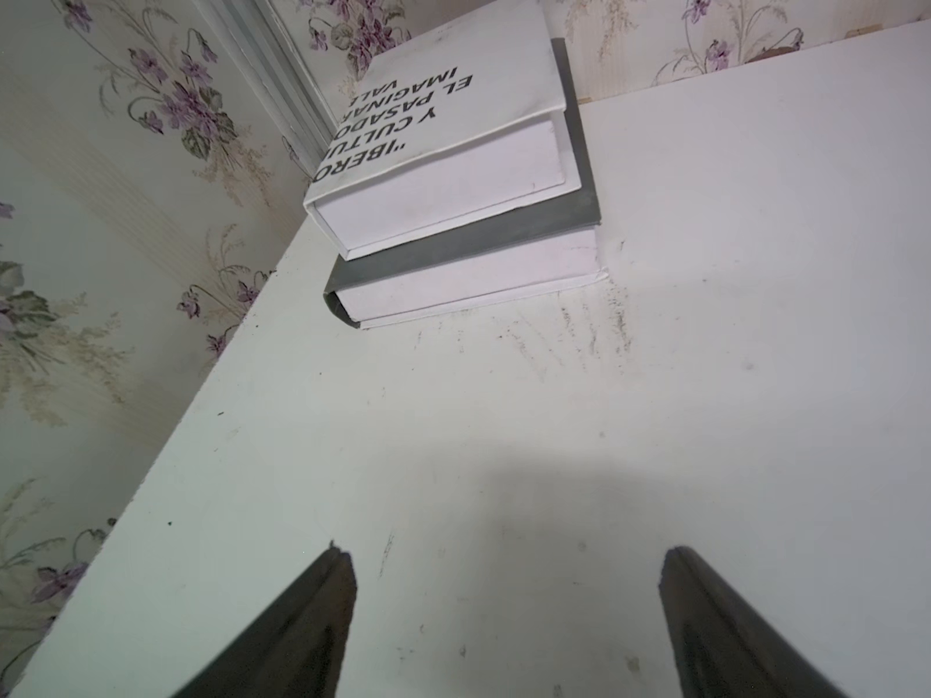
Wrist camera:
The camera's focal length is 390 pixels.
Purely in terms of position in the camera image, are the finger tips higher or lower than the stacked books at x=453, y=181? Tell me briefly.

In the camera image, the finger tips appear lower than the stacked books at x=453, y=181.

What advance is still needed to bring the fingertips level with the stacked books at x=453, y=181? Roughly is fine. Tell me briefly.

About 170 mm along the axis.

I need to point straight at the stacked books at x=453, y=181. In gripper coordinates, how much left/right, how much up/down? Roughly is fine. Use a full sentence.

It's 31 mm to the left and 65 mm up in the gripper's frame.

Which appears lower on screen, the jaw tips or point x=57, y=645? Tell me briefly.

In the picture, point x=57, y=645 appears lower than the jaw tips.

